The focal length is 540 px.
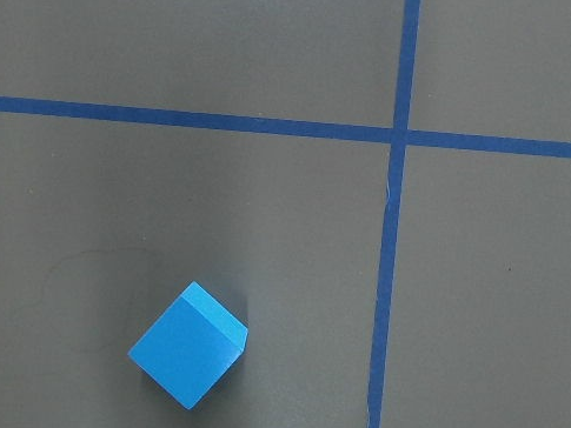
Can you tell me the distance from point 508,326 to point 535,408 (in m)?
0.060

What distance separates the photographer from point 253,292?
36.9cm

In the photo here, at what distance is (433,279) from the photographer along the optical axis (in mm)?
371

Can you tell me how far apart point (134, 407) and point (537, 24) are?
1.230 feet

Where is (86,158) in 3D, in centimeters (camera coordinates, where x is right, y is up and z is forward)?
(-13.4, 3.8, 36.2)

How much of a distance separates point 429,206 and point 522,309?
0.094 meters

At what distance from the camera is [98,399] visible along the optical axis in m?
0.371

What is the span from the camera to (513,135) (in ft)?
1.203

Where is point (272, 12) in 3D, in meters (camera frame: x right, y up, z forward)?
(-0.009, 0.135, 0.360)

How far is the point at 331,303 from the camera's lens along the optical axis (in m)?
0.371

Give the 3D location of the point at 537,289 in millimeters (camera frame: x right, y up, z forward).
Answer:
(170, -51, 372)

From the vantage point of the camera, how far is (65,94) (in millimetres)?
360

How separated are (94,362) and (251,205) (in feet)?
0.500

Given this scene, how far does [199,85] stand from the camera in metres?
0.361

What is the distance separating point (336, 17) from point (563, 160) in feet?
0.589

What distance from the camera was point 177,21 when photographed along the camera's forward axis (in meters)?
0.359

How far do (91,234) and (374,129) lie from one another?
0.670 feet

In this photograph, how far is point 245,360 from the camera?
372mm
